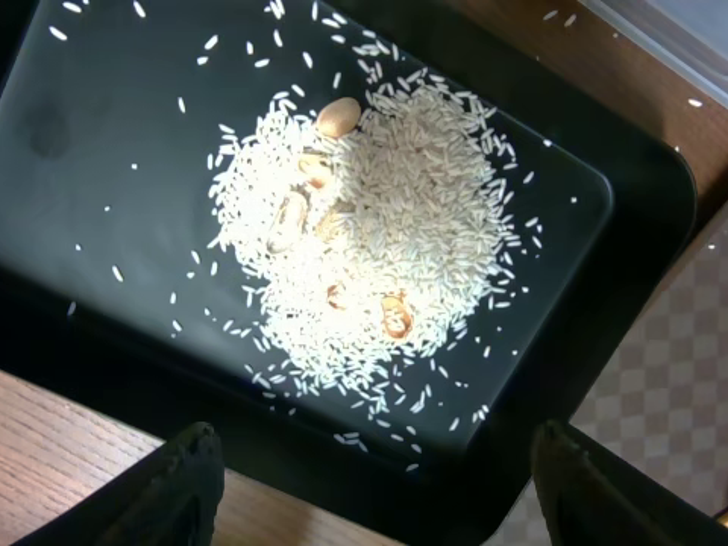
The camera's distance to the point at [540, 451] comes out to nine centimetres.
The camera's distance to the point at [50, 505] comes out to twenty-three centimetres.
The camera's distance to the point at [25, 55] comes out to nineteen centimetres.
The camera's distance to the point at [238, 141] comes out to twenty centimetres.
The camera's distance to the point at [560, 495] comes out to eight centimetres.
